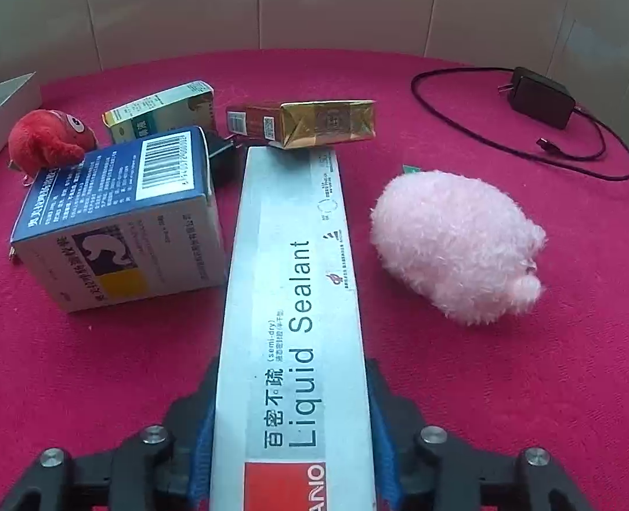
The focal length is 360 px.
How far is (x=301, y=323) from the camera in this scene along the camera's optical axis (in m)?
0.107

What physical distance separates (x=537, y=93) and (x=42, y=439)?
446 millimetres

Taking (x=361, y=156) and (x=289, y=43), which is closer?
(x=361, y=156)

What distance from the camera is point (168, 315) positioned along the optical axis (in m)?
0.139

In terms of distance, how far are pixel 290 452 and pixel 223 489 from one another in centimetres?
2.0

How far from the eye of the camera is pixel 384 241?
14.3 cm

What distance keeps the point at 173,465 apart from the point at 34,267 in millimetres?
98

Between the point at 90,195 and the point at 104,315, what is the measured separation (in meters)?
0.056

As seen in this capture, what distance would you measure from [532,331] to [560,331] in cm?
1.9

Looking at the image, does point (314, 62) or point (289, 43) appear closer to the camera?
point (314, 62)

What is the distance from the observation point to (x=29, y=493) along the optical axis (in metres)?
0.044

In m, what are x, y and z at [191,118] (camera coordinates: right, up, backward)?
(-0.075, 0.087, -0.203)

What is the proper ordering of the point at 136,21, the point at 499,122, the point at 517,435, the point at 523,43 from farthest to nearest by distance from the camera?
the point at 523,43
the point at 136,21
the point at 499,122
the point at 517,435

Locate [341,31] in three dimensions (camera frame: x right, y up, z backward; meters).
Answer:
(0.034, 0.258, -0.353)

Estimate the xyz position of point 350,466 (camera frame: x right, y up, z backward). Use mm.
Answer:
(10, -52, -77)

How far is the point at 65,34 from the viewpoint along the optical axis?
28.9 centimetres

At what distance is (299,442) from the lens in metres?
0.082

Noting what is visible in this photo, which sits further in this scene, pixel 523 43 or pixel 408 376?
pixel 523 43

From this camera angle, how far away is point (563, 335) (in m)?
0.141

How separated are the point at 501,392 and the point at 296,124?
5.71 inches

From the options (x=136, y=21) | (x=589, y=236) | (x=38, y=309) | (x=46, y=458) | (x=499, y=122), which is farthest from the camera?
(x=136, y=21)

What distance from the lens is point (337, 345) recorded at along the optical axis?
10.3cm

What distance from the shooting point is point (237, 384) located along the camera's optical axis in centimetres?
9.3
